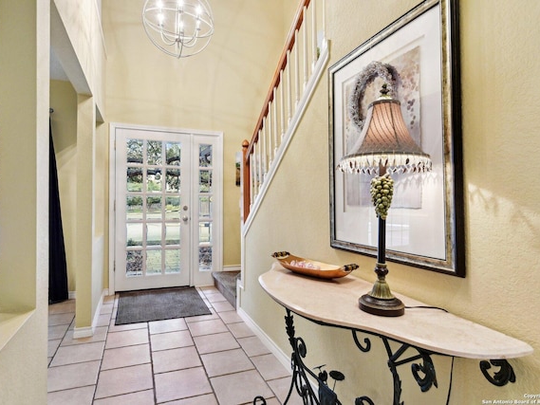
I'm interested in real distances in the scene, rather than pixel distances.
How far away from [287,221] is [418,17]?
1449mm

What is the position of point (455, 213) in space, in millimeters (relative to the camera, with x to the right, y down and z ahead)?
(656, 40, 1135)

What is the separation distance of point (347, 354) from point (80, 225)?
7.99ft

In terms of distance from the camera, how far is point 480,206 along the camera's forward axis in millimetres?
1081

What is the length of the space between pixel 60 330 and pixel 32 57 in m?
2.53

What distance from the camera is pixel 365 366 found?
1.53 m

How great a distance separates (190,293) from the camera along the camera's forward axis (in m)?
3.90

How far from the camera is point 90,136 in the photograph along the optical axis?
2803mm

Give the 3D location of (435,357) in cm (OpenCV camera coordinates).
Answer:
(62, 59, 121)

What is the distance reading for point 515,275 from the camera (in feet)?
3.23

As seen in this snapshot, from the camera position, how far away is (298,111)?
2.16 meters

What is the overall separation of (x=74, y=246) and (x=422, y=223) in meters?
3.87

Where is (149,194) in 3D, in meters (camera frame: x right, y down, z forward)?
(-1.57, -0.10, 4.02)

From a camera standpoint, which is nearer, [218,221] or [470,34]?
[470,34]

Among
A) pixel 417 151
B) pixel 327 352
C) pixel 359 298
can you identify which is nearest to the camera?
pixel 417 151

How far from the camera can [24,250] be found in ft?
4.14

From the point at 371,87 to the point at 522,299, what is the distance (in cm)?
106

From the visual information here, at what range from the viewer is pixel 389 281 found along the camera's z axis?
4.72 ft

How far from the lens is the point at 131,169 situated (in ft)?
13.0

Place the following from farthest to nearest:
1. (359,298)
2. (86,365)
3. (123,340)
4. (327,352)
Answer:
(123,340) > (86,365) > (327,352) > (359,298)

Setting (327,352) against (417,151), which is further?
(327,352)

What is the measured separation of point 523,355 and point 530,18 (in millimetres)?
968
